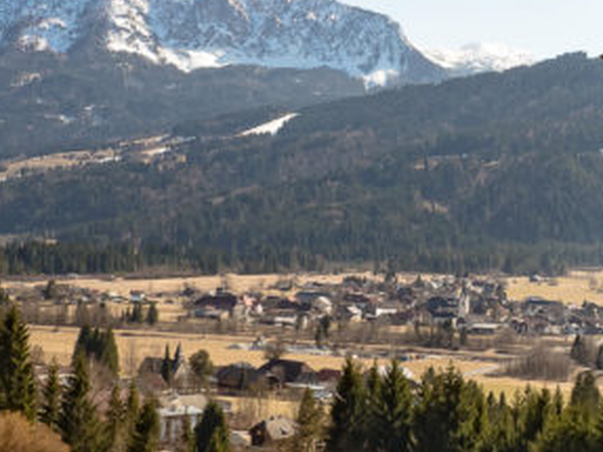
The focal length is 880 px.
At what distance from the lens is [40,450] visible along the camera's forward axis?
45.8 meters

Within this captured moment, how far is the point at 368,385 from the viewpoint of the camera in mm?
51846

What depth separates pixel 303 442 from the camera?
2176 inches

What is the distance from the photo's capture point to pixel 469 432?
158ft

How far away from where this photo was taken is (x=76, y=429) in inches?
2230

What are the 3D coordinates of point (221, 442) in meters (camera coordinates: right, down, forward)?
(-5.25, 14.59, 61.79)

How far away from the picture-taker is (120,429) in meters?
58.6

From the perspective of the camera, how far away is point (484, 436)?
4739cm

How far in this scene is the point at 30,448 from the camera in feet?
149

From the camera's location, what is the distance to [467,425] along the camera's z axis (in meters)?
48.1

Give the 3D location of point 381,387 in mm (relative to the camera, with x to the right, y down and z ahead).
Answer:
(4771, 9255, 51517)

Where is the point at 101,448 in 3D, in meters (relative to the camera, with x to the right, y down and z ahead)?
(-12.26, 13.72, 57.07)
